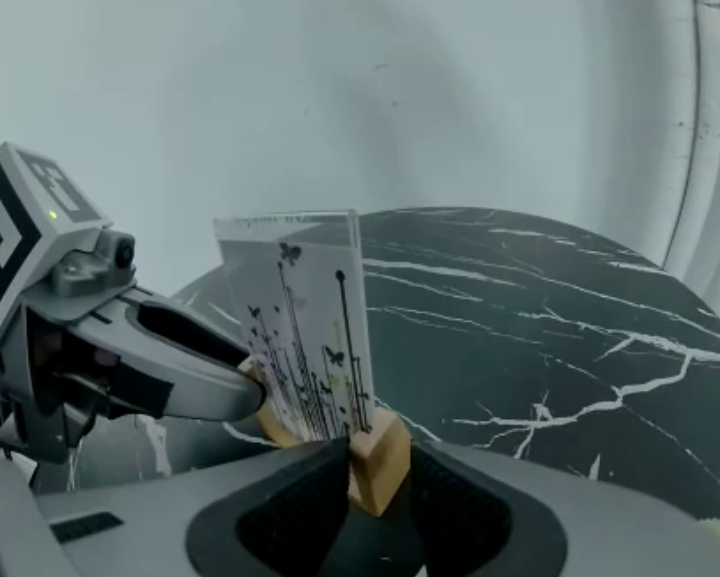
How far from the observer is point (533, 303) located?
0.723 ft

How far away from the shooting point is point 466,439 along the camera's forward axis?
136 millimetres

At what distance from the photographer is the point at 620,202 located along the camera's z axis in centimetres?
53.9

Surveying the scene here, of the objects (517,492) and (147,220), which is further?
(147,220)

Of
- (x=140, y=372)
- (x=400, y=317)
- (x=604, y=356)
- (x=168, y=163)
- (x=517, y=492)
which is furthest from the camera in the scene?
(x=168, y=163)

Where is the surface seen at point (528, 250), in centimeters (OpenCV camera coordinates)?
(21.1, -5.2, 30.1)

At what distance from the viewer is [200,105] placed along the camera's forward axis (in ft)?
1.43

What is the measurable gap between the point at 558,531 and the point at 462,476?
0.03 m

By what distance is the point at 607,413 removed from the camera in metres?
0.12

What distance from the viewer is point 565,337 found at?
178 mm

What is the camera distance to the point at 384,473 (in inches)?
4.32

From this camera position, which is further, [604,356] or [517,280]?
[517,280]

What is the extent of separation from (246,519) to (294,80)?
597 mm

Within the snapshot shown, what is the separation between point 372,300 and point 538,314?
167 millimetres

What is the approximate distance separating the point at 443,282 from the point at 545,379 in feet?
0.51

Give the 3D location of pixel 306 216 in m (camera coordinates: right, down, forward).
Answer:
(-0.020, -0.027, 0.098)

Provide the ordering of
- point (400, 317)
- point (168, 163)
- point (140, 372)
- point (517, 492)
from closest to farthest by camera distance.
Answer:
point (517, 492), point (140, 372), point (400, 317), point (168, 163)

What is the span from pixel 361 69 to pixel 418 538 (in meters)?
0.63

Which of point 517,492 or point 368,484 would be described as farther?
point 368,484

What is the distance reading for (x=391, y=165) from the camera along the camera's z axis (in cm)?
52.2

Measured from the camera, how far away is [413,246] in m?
0.38

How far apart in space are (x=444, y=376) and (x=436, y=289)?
11.6 centimetres

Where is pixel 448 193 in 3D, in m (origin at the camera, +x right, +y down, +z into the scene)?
(0.188, -0.208, 0.550)
